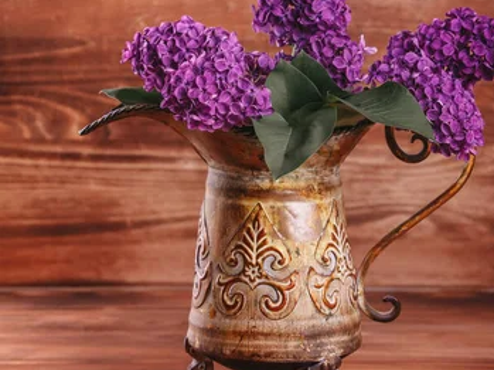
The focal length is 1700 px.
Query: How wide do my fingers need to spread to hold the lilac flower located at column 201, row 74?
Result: 6.5cm
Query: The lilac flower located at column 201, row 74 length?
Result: 10.2cm
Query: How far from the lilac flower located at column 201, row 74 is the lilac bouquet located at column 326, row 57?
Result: 11.4cm
